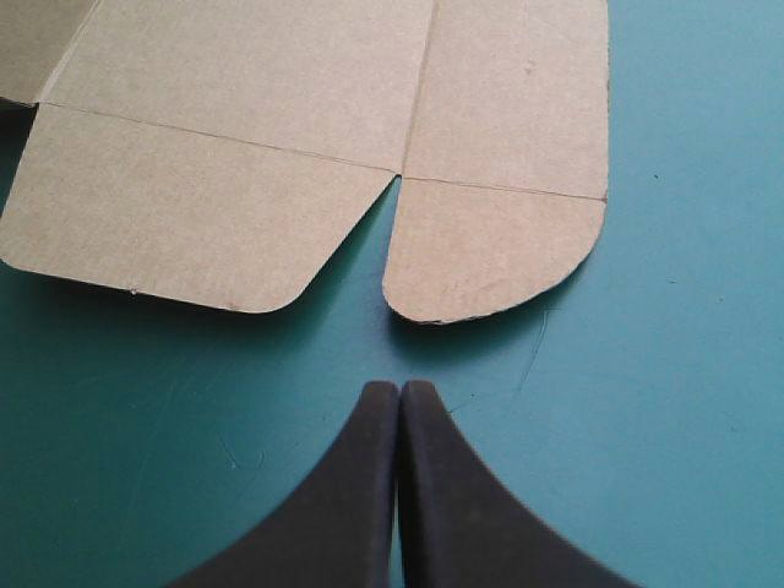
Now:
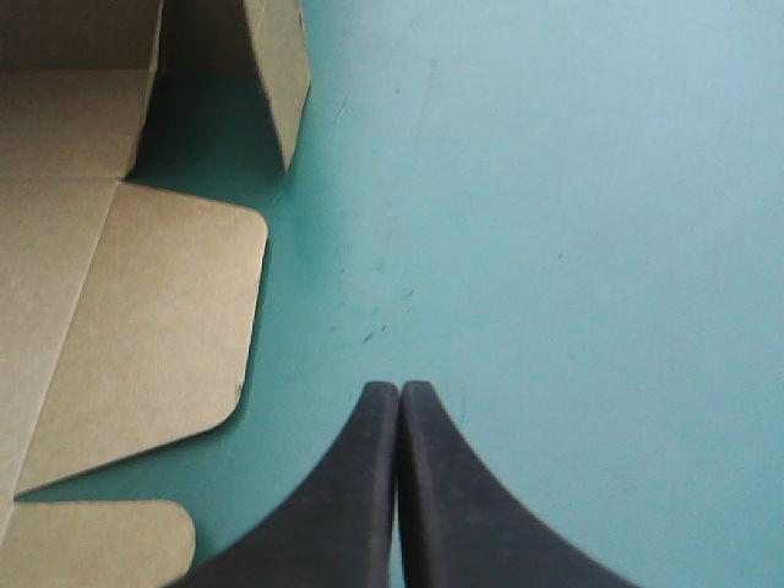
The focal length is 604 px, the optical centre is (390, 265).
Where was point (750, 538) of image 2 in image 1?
out of view
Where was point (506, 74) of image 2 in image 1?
out of view
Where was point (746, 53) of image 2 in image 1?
out of view
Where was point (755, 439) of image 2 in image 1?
out of view
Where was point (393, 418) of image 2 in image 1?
on the gripper
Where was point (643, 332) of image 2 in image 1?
[756, 260]
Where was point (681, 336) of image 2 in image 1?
out of view
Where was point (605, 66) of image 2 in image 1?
out of view
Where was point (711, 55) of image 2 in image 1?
out of view
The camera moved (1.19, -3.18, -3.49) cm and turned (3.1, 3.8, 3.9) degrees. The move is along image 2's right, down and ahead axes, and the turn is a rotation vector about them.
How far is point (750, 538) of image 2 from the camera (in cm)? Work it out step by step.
In image 1: out of view, so can't triangulate
Depth ≈ 25.5 cm
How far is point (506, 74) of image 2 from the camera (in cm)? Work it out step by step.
In image 1: out of view, so can't triangulate
Depth ≈ 41.2 cm
